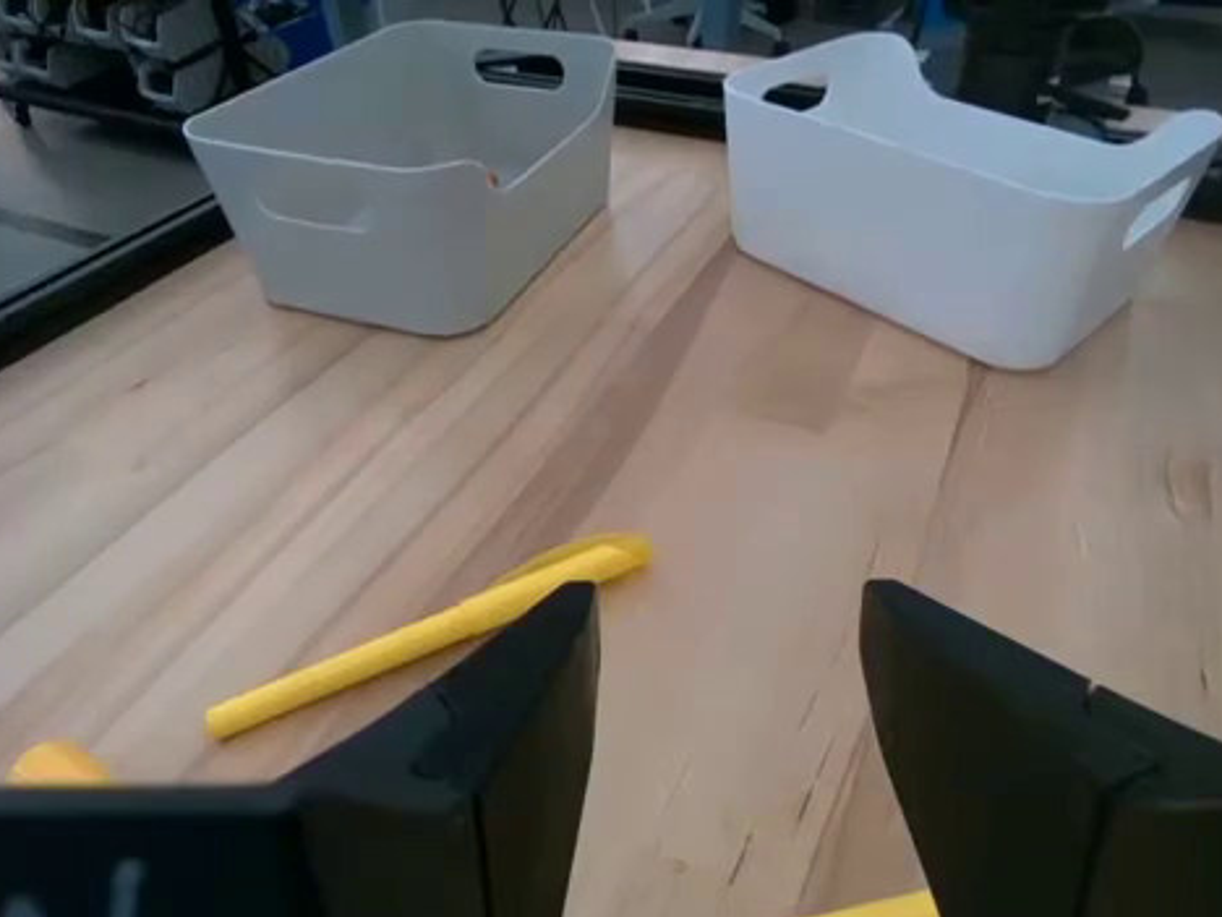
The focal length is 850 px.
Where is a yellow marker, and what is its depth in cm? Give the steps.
Position in the image: (604, 557)
Opposite edges: (208, 723), (643, 538)
Size in pixels = √((643 - 208)² + (723 - 538)²) = 473 px
Physical size ≈ 13.6 cm
Depth = focal length · physical size / size in pixels = 850 · 13.6 / 473 = 24.4 cm
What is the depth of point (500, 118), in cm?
49.8
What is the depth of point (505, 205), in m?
0.368
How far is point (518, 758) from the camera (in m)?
0.068
